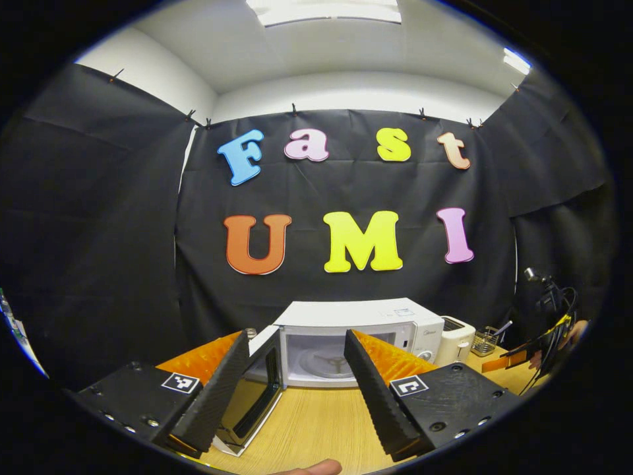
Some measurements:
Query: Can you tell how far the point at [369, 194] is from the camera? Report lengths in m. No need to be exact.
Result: approx. 0.92m
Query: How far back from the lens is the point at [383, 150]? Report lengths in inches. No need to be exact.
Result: approx. 37in
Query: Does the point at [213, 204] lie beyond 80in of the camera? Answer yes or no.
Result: no
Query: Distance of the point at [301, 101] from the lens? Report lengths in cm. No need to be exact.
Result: approx. 139cm
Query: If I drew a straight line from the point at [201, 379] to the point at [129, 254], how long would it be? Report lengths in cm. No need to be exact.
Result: approx. 86cm
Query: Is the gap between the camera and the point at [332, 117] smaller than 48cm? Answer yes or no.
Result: no
